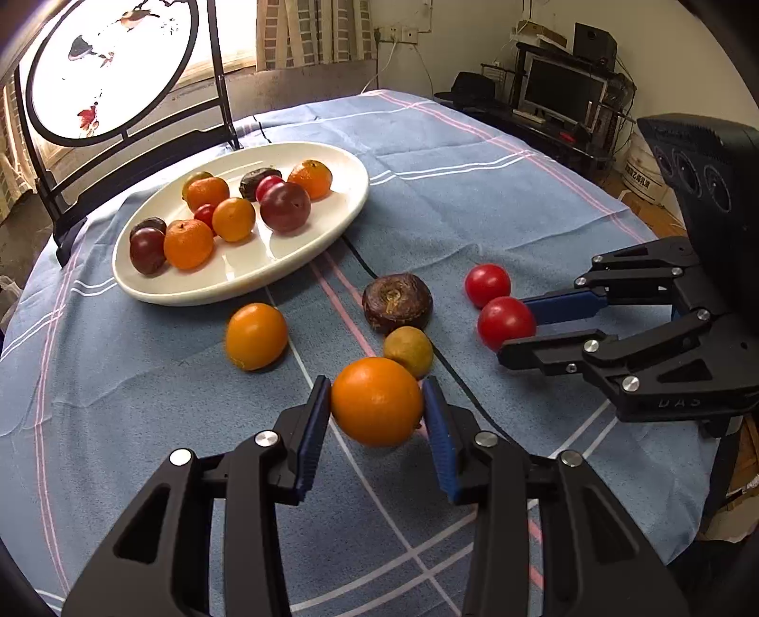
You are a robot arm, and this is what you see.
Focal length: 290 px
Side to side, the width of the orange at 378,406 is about 0.035 m.
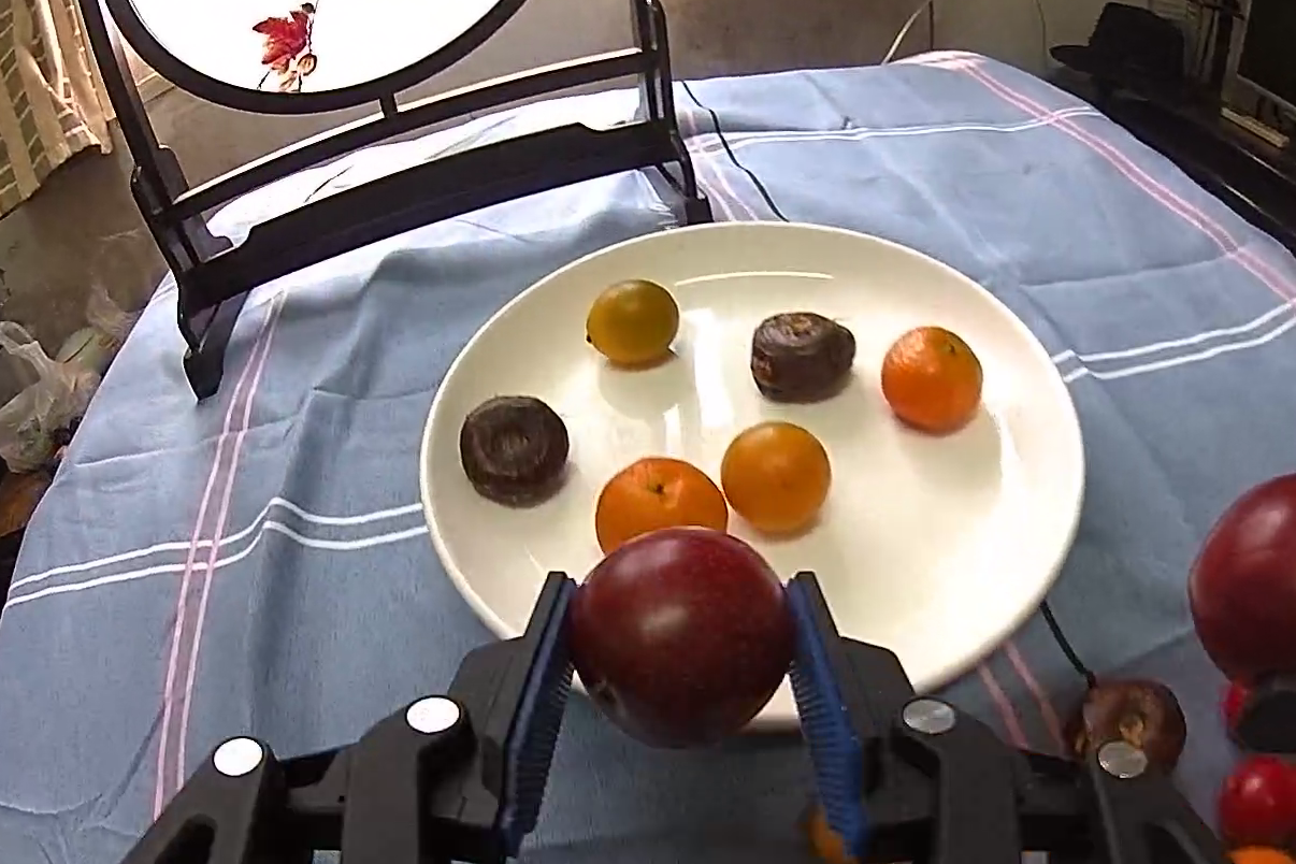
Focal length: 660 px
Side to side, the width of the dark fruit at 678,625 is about 0.036 m.
